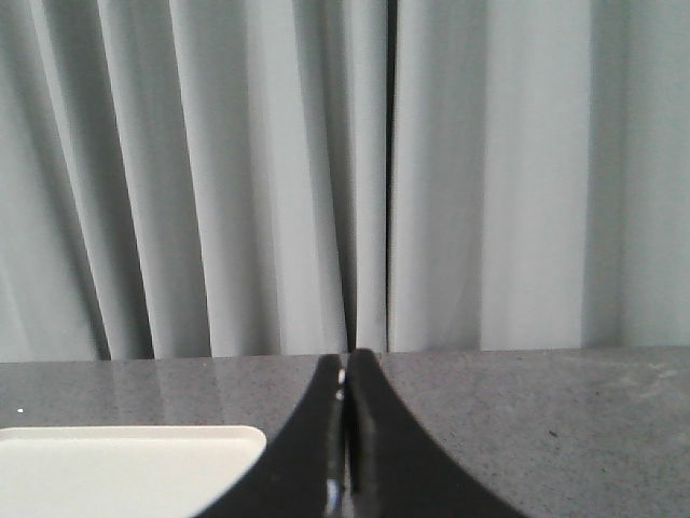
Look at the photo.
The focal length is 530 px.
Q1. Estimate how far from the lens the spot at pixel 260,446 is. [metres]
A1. ~0.479 metres

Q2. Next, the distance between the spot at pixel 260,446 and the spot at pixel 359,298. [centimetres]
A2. ~25.1 centimetres

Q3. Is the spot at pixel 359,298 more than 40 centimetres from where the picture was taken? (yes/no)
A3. yes

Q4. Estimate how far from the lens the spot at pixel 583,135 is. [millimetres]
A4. ~604 millimetres

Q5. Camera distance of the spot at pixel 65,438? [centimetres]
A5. ~52.7 centimetres

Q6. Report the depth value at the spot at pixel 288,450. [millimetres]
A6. ~76 millimetres

